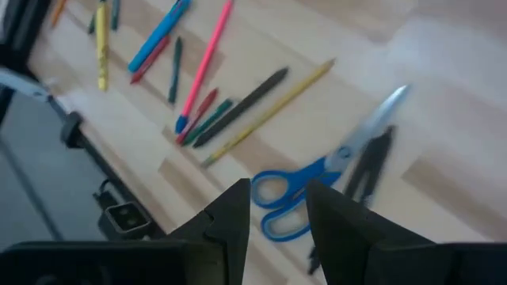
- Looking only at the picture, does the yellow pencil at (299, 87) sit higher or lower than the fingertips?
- higher
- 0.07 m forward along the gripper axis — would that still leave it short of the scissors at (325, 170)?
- yes
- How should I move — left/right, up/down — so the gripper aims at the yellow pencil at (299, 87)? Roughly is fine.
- 0.04 m to the right, then 0.02 m up
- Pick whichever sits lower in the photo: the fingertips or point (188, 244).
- point (188, 244)
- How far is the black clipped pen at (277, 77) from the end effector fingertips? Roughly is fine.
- about 0.19 m
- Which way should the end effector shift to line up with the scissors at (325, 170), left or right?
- right
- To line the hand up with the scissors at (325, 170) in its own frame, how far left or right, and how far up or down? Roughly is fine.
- 0.06 m to the right, then 0.06 m down
